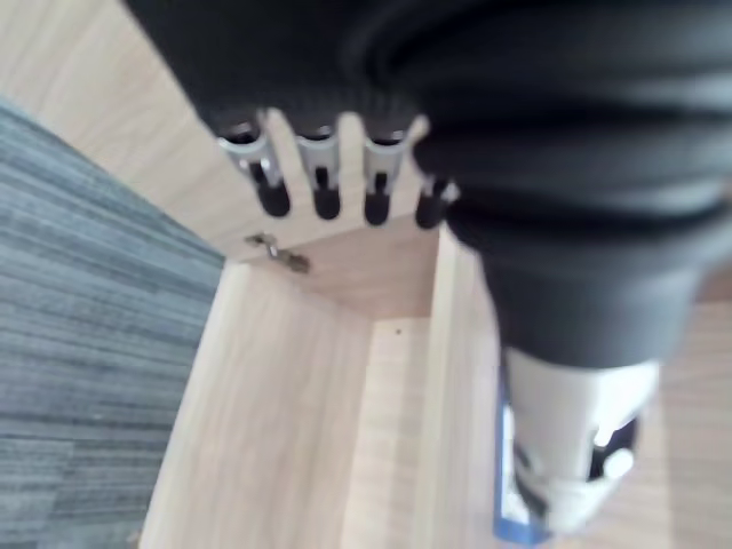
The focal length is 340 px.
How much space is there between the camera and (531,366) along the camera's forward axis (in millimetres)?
74

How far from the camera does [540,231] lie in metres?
0.052

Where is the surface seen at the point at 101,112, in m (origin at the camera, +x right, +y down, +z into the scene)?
(-0.278, -0.171, 0.350)

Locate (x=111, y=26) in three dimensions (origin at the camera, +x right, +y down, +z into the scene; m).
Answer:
(-0.199, -0.191, 0.258)

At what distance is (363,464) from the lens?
0.688m

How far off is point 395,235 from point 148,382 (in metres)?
0.425

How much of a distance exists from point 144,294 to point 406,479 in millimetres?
538

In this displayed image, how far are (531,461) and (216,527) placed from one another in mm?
577

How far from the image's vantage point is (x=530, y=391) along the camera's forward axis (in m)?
0.079

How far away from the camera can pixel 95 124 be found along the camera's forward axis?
370 mm

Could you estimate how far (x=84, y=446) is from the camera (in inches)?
17.54

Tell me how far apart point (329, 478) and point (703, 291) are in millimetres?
647

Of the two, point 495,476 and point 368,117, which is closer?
point 368,117

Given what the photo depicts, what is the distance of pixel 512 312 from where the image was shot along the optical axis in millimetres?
69

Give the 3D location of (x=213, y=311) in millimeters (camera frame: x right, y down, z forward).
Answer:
(-273, 49, 581)

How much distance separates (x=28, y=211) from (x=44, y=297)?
10.9 cm

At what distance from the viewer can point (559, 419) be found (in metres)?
0.081

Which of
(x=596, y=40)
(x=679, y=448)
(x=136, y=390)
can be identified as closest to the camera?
(x=596, y=40)

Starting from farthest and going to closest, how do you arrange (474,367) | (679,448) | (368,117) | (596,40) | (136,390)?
(136,390) → (679,448) → (474,367) → (368,117) → (596,40)

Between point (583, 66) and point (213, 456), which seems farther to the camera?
point (213, 456)

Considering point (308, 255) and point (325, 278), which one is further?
point (325, 278)

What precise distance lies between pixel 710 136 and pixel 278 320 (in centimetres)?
61.5

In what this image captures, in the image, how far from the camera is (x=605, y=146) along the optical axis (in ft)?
0.130
